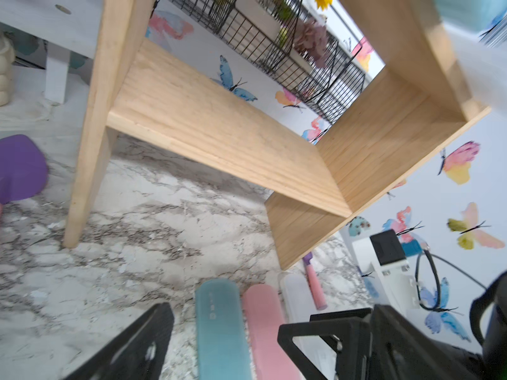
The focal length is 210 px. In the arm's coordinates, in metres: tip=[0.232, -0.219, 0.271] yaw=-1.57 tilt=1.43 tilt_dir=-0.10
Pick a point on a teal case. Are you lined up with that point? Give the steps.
Teal case: pixel (222, 347)
Spot straight below the gripper: below the picture
Offset right in the picture ≈ 0.101 m
Offset up in the picture ≈ 0.079 m
Picture right, in the arm's axes = (cos(yaw), sin(yaw)) = (cos(-1.57), sin(-1.57)) = (0.001, -1.000)
Picture up, in the arm's axes = (-sin(yaw), cos(yaw)) = (1.000, 0.001)
Move = offset right × picture right + offset up × picture up = 0.101 × (0.001, -1.000) + 0.079 × (1.000, 0.001) = (0.079, -0.101) m
Target = tip + move = (0.232, -0.219) + (0.079, -0.101) = (0.311, -0.320) m
Length of the move = √(0.079² + (-0.101)²) = 0.128 m
Lined up (within 0.02 m)? 0.128 ≥ 0.02, so no
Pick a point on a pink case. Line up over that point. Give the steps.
Pink case: pixel (275, 367)
Spot straight below the gripper: below the picture
Offset right in the picture ≈ 0.197 m
Offset up in the picture ≈ 0.072 m
Picture right, in the arm's axes = (cos(yaw), sin(yaw)) = (cos(-1.57), sin(-1.57)) = (0.001, -1.000)
Picture up, in the arm's axes = (-sin(yaw), cos(yaw)) = (1.000, 0.001)
Move = offset right × picture right + offset up × picture up = 0.197 × (0.001, -1.000) + 0.072 × (1.000, 0.001) = (0.072, -0.197) m
Target = tip + move = (0.232, -0.219) + (0.072, -0.197) = (0.304, -0.416) m
Length of the move = √(0.072² + (-0.197)²) = 0.210 m
Lined up to begin with (within 0.02 m)? 0.210 ≥ 0.02, so no
